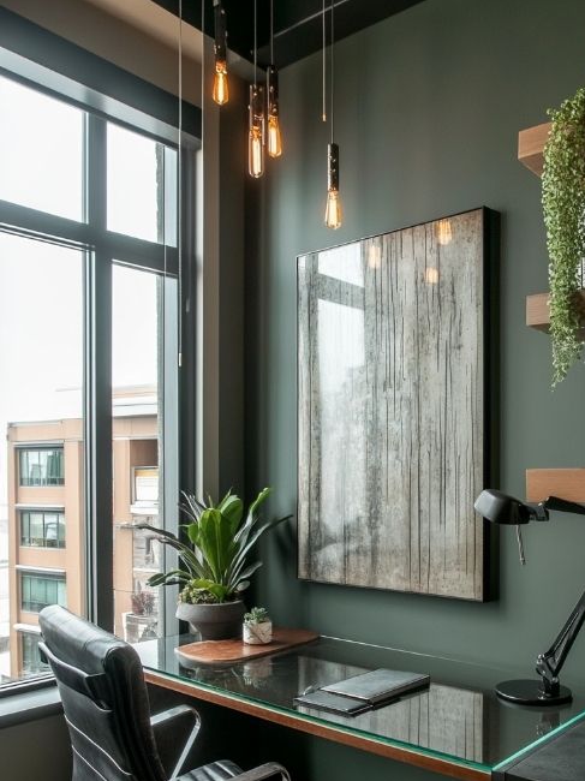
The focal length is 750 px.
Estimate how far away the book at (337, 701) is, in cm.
195.3
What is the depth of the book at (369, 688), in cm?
209.4
